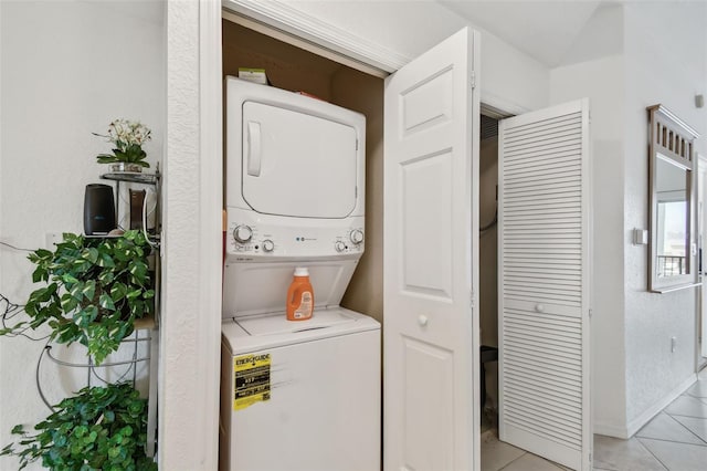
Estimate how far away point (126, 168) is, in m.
1.510
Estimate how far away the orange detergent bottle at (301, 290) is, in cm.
156.9
